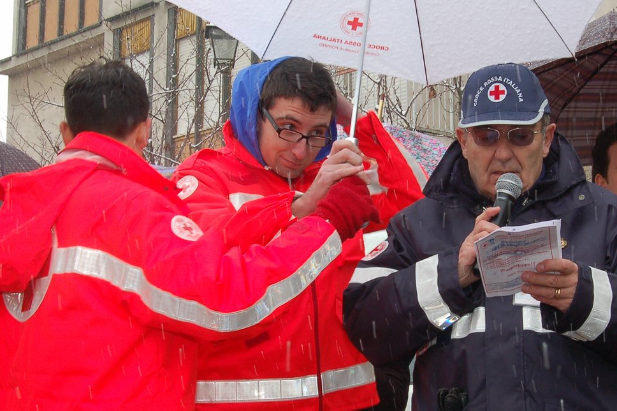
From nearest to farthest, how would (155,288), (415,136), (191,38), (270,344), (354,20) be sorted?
(155,288), (270,344), (354,20), (415,136), (191,38)

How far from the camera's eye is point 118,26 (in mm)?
18882

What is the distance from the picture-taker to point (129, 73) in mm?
3242

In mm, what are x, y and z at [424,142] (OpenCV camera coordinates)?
(630, -340, 5216)

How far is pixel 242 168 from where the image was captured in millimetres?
3720

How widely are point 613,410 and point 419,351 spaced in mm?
657

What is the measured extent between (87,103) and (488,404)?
1.58 meters

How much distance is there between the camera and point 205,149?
384cm

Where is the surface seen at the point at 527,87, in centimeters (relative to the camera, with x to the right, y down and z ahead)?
(74, -40, 325)

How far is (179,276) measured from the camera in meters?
2.71

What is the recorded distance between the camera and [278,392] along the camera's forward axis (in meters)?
3.28

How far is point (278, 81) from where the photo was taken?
3.66 m

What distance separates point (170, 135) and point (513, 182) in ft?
34.7

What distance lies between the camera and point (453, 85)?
35.4ft

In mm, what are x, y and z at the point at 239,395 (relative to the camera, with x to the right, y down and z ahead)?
(-231, 636, 3252)

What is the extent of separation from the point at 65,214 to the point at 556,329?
148 cm

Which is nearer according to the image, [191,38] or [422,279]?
[422,279]

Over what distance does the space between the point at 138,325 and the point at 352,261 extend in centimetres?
113

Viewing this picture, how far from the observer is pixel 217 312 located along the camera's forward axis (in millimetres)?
2739

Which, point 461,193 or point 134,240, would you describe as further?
point 461,193

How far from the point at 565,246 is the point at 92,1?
21110mm

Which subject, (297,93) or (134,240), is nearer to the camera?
(134,240)

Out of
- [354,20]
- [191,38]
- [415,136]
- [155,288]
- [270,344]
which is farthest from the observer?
[191,38]
